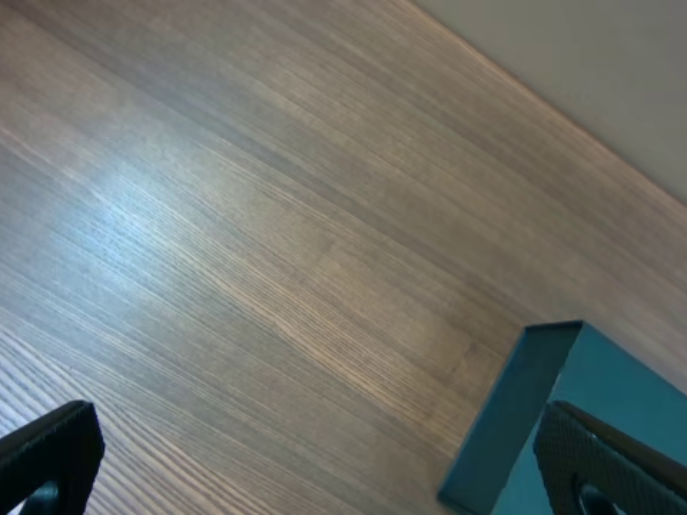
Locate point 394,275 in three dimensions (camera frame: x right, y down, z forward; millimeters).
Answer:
(48, 17, 445)

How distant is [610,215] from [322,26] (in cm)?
37.1

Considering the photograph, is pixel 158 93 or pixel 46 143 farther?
pixel 158 93

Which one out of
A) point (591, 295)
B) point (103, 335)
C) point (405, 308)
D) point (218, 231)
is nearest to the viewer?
point (103, 335)

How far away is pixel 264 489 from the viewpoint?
379 mm

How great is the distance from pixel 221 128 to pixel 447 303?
0.273 meters

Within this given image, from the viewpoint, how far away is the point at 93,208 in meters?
0.393

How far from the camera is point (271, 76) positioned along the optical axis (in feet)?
1.506

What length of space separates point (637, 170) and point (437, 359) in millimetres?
330

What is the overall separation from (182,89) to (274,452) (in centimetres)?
34.1

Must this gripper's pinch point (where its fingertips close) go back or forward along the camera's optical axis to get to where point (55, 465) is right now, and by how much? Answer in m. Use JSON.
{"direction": "back", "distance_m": 0.018}

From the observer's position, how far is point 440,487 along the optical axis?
0.414 metres

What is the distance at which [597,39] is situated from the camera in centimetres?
44.6

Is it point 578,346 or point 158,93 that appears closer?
point 578,346

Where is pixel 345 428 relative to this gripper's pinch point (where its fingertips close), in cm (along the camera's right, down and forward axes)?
(0.7, 11.5, 31.0)

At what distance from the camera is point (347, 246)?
1.444 feet

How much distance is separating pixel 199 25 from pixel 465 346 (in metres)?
0.409

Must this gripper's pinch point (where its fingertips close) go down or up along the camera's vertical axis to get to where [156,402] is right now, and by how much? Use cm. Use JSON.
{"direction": "down", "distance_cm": 8.5}

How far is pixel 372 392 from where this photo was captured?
41.7cm

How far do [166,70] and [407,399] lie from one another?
382 mm

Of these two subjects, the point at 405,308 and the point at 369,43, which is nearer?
the point at 405,308

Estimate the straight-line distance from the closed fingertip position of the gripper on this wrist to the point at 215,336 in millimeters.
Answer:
319

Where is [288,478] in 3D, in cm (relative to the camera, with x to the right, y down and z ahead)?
(-4.7, 18.5, 38.5)

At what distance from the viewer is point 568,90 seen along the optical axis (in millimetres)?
508

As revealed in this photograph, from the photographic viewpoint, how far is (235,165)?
43.1 cm

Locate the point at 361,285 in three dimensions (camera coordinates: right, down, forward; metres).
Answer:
(0.016, 0.026, 0.436)

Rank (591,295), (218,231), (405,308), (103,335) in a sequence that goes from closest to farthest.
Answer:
(103,335), (218,231), (405,308), (591,295)
